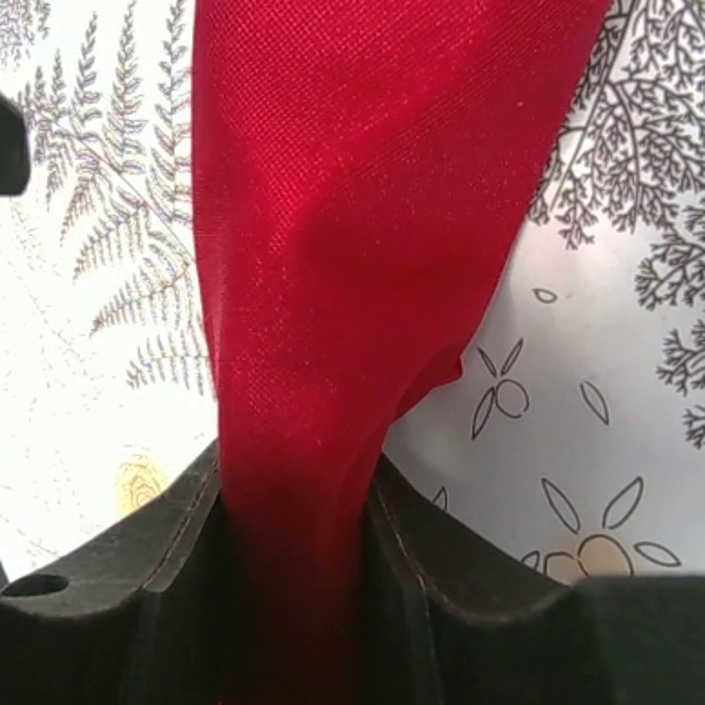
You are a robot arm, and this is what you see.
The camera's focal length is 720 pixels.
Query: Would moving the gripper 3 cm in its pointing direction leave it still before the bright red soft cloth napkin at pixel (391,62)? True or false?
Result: False.
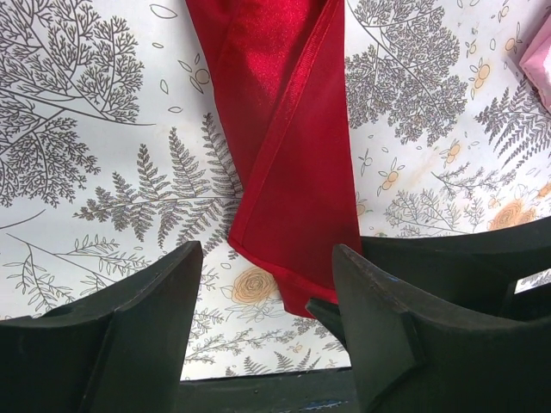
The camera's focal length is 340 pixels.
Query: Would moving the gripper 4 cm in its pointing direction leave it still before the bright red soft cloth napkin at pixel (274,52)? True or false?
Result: True.
